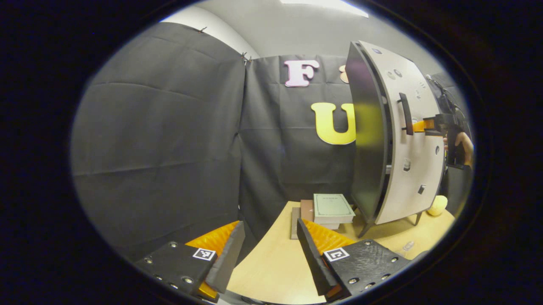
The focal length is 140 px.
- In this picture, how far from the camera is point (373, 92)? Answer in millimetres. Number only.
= 341
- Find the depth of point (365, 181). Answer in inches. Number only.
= 18.5
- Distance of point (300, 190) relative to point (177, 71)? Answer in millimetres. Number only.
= 1163
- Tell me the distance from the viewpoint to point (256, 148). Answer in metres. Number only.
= 0.972
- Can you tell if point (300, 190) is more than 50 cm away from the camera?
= yes
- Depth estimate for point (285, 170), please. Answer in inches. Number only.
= 37.7
